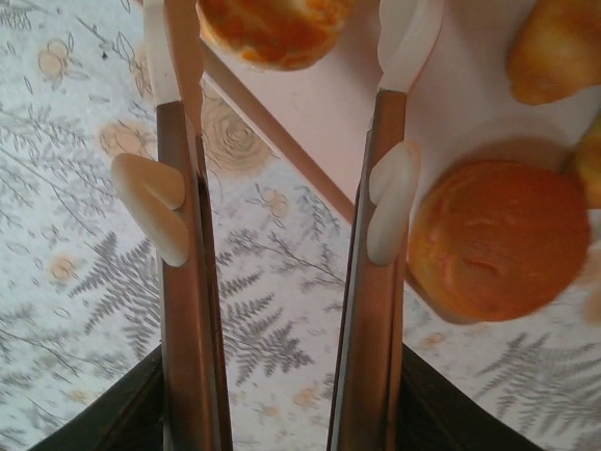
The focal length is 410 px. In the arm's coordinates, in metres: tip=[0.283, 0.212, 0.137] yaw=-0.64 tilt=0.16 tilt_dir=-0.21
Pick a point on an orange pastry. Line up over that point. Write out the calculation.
Orange pastry: pixel (273, 6)
Where the gripper would land: (239, 189)
Gap right in the image ≈ 0.013 m
Gap up in the image ≈ 0.081 m
Image right, in the arm's axes = (cos(yaw), sin(yaw)) = (cos(-0.64), sin(-0.64)) = (0.802, -0.597)
Image up, in the arm's axes = (-sin(yaw), cos(yaw)) = (0.597, 0.802)
Move = gap right × image right + gap up × image up = 0.013 × (0.802, -0.597) + 0.081 × (0.597, 0.802) = (0.059, 0.057) m
Goal = tip + move = (0.283, 0.212) + (0.059, 0.057) = (0.342, 0.269) m
Distance to move = √(0.059² + 0.057²) = 0.082 m
Lined up before moving (within 0.02 m)? 0.082 ≥ 0.02, so no
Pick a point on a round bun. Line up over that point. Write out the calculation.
Round bun: pixel (497, 240)
Where the gripper would land: (239, 189)
Gap right in the image ≈ 0.119 m
Gap up in the image ≈ -0.019 m
Image right, in the arm's axes = (cos(yaw), sin(yaw)) = (cos(-0.64), sin(-0.64)) = (0.802, -0.597)
Image up, in the arm's axes = (-sin(yaw), cos(yaw)) = (0.597, 0.802)
Move = gap right × image right + gap up × image up = 0.119 × (0.802, -0.597) + (-0.019) × (0.597, 0.802) = (0.084, -0.086) m
Goal = tip + move = (0.283, 0.212) + (0.084, -0.086) = (0.367, 0.126) m
Distance to move = √(0.084² + (-0.086)²) = 0.120 m
Lined up before moving (within 0.02 m)? 0.120 ≥ 0.02, so no
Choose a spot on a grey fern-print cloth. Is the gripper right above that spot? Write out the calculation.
Grey fern-print cloth: pixel (268, 313)
Where the gripper would land: (239, 189)
Gap right in the image ≈ 0.014 m
Gap up in the image ≈ -0.083 m
Image right, in the arm's axes = (cos(yaw), sin(yaw)) = (cos(-0.64), sin(-0.64)) = (0.802, -0.597)
Image up, in the arm's axes = (-sin(yaw), cos(yaw)) = (0.597, 0.802)
Move = gap right × image right + gap up × image up = 0.014 × (0.802, -0.597) + (-0.083) × (0.597, 0.802) = (-0.038, -0.075) m
Goal = tip + move = (0.283, 0.212) + (-0.038, -0.075) = (0.245, 0.137) m
Distance to move = √((-0.038)² + (-0.075)²) = 0.084 m
Lined up (within 0.02 m)? 0.084 ≥ 0.02, so no
